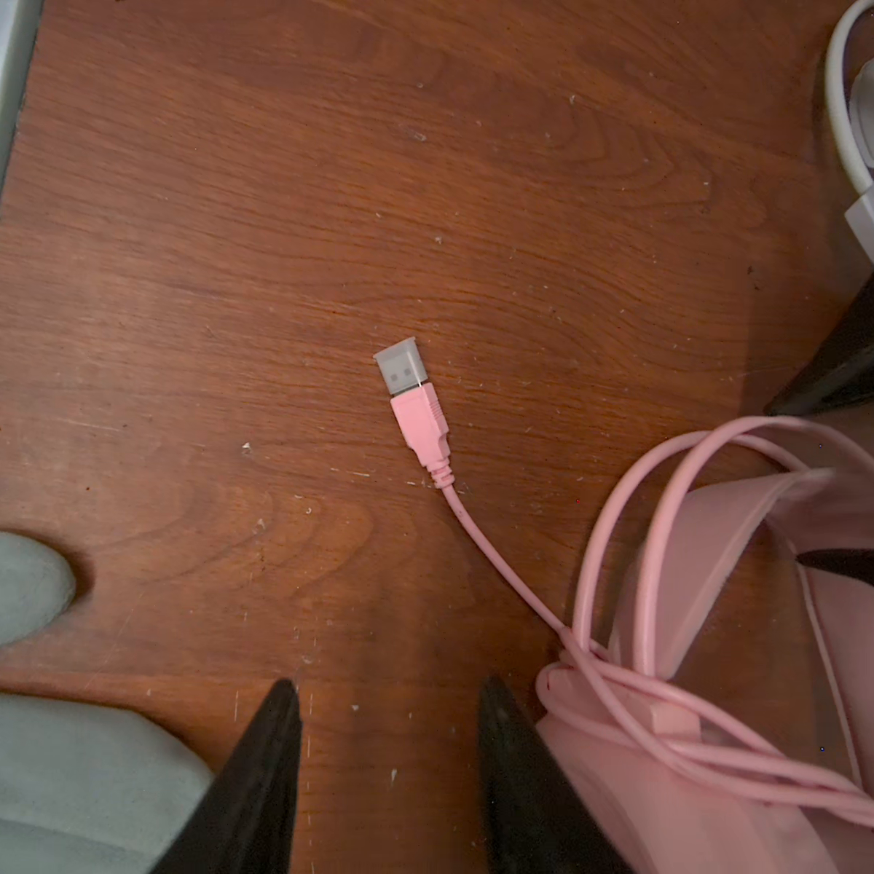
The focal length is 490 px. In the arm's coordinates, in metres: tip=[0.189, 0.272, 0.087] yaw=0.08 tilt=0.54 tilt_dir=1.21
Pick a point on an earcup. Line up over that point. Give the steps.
Earcup: at (664, 727)
Where the gripper would land: (323, 581)
Offset right in the image ≈ 0.090 m
Offset up in the image ≈ -0.029 m
Image right, in the arm's axes = (cos(yaw), sin(yaw)) = (cos(0.08), sin(0.08)) = (0.997, 0.080)
Image up, in the arm's axes = (-sin(yaw), cos(yaw)) = (-0.080, 0.997)
Move = offset right · image right + offset up · image up = 0.090 · (0.997, 0.080) + (-0.029) · (-0.080, 0.997) = (0.092, -0.022) m
New position = tip + move = (0.189, 0.272) + (0.092, -0.022) = (0.281, 0.250) m
Distance to move = √(0.092² + (-0.022)²) = 0.095 m
Already lined up (within 0.02 m)? 0.095 ≥ 0.02, so no
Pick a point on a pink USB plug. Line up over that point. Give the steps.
Pink USB plug: at (417, 409)
Where the gripper would land: (323, 581)
Offset right in the image ≈ 0.035 m
Offset up in the image ≈ 0.057 m
Image right, in the arm's axes = (cos(yaw), sin(yaw)) = (cos(0.08), sin(0.08)) = (0.997, 0.080)
Image up, in the arm's axes = (-sin(yaw), cos(yaw)) = (-0.080, 0.997)
Move = offset right · image right + offset up · image up = 0.035 · (0.997, 0.080) + 0.057 · (-0.080, 0.997) = (0.030, 0.060) m
New position = tip + move = (0.189, 0.272) + (0.030, 0.060) = (0.219, 0.332) m
Distance to move = √(0.030² + 0.060²) = 0.067 m
Already lined up (within 0.02 m)? 0.067 ≥ 0.02, so no
